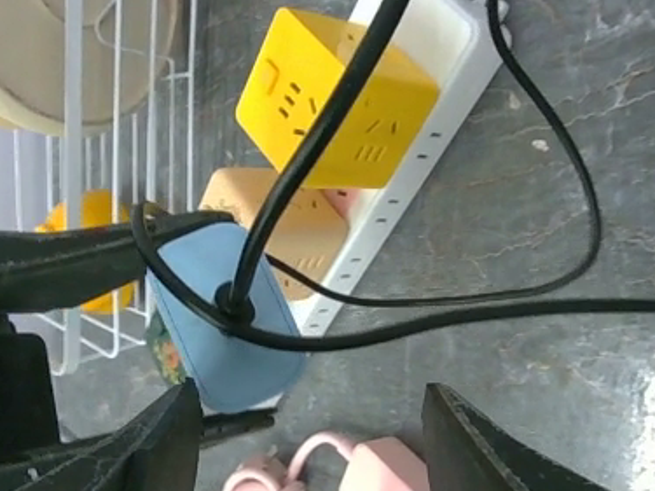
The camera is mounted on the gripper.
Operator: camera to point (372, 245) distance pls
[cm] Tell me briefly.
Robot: Roughly 37.9 cm.
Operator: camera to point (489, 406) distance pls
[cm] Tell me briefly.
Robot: Roughly 33.6 cm.
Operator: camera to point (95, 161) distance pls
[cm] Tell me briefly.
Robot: Roughly 66.3 cm.
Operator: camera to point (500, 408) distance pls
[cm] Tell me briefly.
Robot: Roughly 33.0 cm.
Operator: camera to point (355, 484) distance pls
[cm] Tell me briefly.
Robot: Roughly 36.8 cm.
